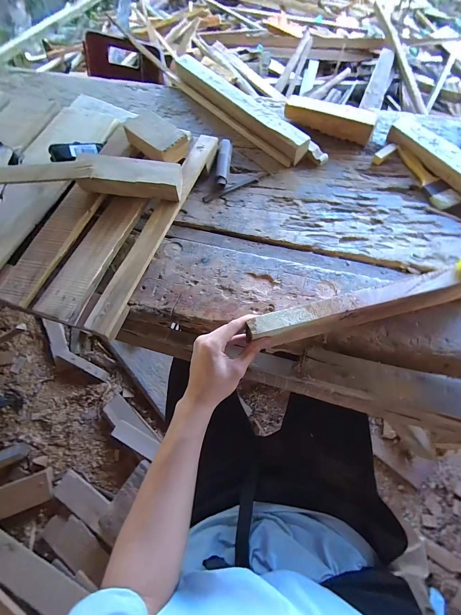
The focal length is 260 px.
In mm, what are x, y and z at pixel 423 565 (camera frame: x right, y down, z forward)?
(300, 402, 412)

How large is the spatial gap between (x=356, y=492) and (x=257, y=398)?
58.0cm

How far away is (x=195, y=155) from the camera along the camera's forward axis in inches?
21.63

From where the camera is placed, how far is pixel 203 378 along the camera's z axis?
1.134ft

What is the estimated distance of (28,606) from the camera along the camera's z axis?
79.6 cm

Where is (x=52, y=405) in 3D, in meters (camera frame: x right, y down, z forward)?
(-0.729, 0.403, 1.085)

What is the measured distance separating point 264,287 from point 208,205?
0.223 m

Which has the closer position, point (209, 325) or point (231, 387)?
point (231, 387)

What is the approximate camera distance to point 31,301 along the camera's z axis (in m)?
0.444

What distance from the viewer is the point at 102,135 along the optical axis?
59.8 centimetres

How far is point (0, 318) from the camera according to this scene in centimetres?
120.2

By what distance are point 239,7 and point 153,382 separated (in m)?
2.372

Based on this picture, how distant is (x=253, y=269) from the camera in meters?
0.487

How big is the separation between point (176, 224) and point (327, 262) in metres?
0.308

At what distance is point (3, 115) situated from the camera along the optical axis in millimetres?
603

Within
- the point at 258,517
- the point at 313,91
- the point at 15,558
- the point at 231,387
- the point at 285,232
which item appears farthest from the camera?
the point at 313,91

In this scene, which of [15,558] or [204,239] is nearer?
[204,239]

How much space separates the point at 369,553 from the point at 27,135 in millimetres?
1028

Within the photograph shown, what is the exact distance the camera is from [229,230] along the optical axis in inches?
20.87

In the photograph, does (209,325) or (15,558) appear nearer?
(209,325)

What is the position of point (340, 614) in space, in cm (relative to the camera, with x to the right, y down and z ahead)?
(10.8, 30.3, 26.1)

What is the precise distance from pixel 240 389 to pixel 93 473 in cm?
63.0

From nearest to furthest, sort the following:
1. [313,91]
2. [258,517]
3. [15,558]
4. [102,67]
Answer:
[258,517] < [15,558] < [102,67] < [313,91]
